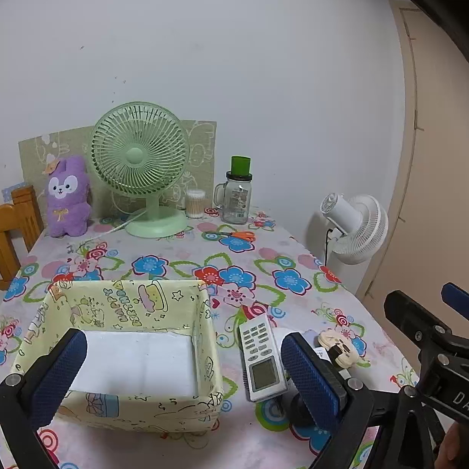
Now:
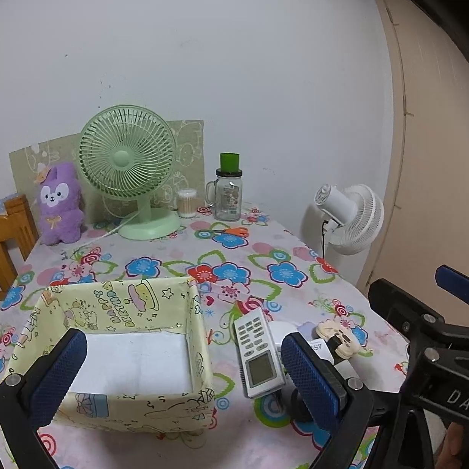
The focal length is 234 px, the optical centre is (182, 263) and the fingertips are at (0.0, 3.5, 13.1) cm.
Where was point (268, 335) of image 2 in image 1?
[272, 341]
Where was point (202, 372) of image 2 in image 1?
[211, 376]
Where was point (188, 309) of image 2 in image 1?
[198, 312]
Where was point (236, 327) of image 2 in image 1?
[241, 331]
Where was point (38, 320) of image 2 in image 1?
[46, 316]
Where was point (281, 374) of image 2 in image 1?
[283, 380]
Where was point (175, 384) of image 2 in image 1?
[179, 386]
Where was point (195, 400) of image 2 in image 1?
[205, 403]
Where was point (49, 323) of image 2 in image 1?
[57, 319]
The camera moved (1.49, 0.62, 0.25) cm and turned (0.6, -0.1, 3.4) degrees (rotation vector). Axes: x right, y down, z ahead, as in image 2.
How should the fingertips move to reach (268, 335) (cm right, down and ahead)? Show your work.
In image 1: (272, 341)
Lens distortion: too large to triangulate
Estimated depth ≈ 26.7 cm
Right of the camera ≈ 10.7 cm
Down from the camera ≈ 8.9 cm
From the fingertips = (right, down, depth) − fingertips = (10.7, 8.9, 26.7) − (0.0, 3.5, 13.1) = (10.7, 5.4, 13.6) cm
Between the fingers? no
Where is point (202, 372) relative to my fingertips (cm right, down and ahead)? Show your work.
In image 1: (211, 376)
Lens distortion: too large to triangulate
Estimated depth ≈ 17.5 cm
Right of the camera ≈ 1.6 cm
Down from the camera ≈ 8.8 cm
From the fingertips = (right, down, depth) − fingertips = (1.6, 8.8, 17.5) − (0.0, 3.5, 13.1) = (1.6, 5.3, 4.4) cm
Between the fingers? no
